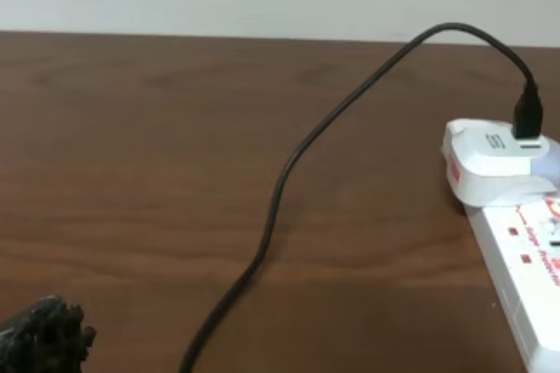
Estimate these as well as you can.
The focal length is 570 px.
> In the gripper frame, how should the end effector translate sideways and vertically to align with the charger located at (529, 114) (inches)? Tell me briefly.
It's 4.5 inches to the right and 2.7 inches down.
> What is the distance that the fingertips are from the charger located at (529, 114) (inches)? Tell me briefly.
11.2 inches away.
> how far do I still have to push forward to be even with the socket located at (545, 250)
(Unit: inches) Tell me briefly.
Approx. 7.3 inches.
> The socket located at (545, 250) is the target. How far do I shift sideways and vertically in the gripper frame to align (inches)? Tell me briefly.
Move 4.4 inches to the right and 4.8 inches down.
